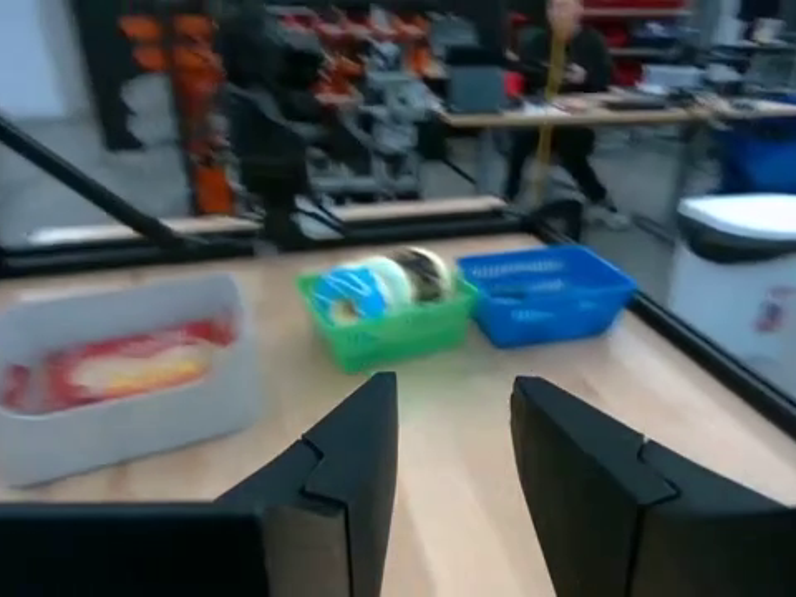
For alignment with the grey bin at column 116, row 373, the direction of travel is left.
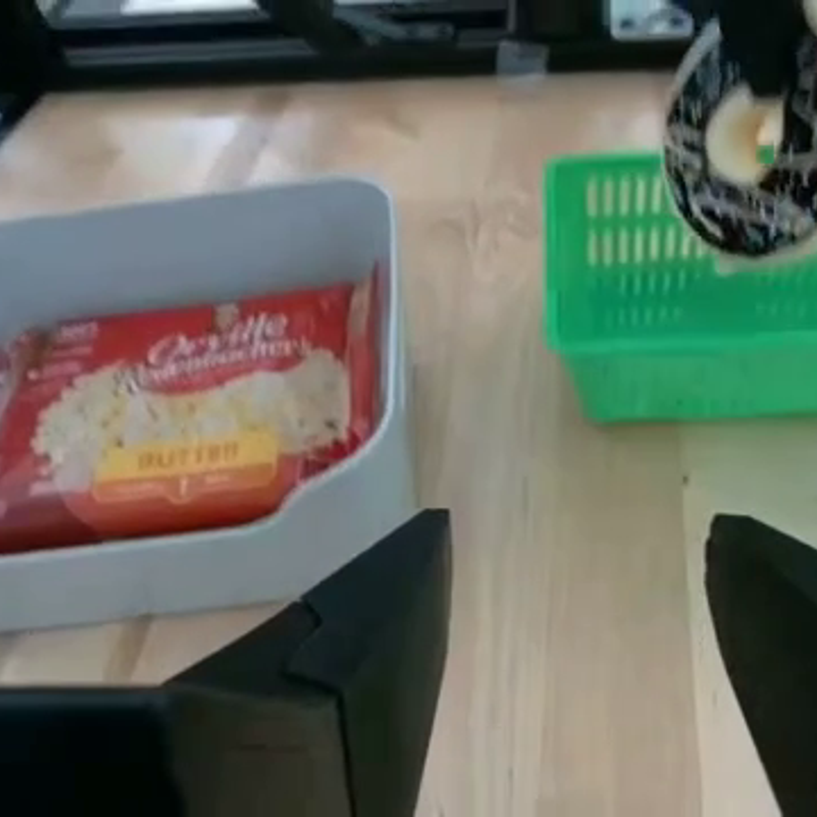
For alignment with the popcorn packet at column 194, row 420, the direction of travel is left.
